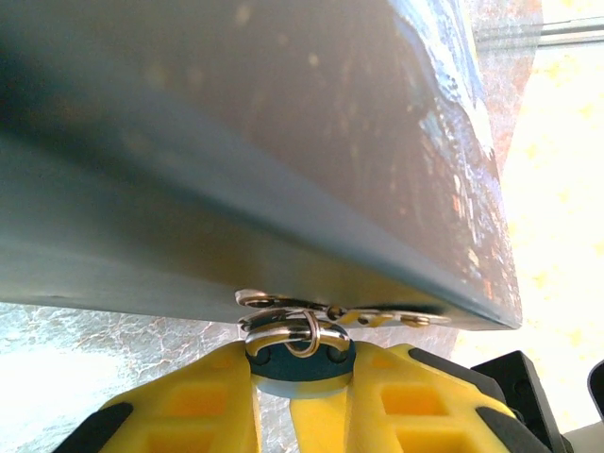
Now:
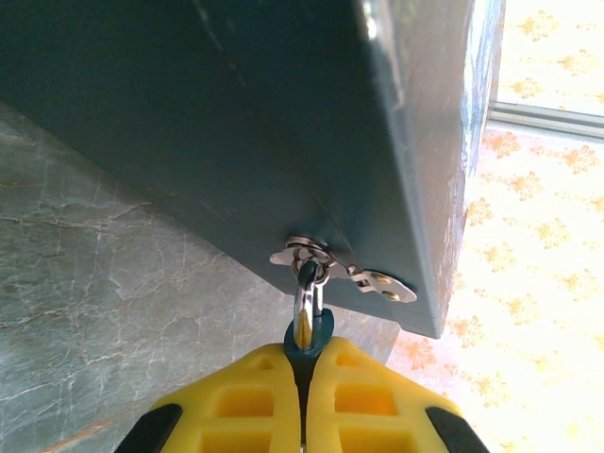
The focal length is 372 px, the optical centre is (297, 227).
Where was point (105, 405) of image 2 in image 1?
hidden
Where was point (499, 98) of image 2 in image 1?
[546, 19]
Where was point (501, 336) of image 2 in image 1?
[590, 282]
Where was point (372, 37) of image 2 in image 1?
moved
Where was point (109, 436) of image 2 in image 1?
hidden
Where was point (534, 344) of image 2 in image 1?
out of view
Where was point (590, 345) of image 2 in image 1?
out of view
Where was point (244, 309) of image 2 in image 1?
hidden
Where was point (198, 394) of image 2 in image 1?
on the gripper
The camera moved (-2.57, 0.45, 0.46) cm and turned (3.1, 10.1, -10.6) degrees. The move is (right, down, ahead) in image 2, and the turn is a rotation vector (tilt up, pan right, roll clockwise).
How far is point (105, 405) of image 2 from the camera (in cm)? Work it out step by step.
In image 1: hidden, so can't triangulate
Depth by eye ≈ 14.5 cm
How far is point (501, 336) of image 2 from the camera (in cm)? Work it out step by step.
In image 1: (590, 282)
Lens distortion: small
Without the rotation = (590, 282) rotated by (-3.1, -10.1, 10.6) degrees = (484, 338)
Shift in x = 484 - 501 = -17 px
Pixels from centre = 484 - 297 = 187 px
Depth = (focal length · move right - pixels from centre · move ahead) / shift = (372 · (-2.57) - 187 · 0.46) / (-17) = (-956.04 - 86.02) / (-17) = -1042.06 / (-17) = 61.3 cm
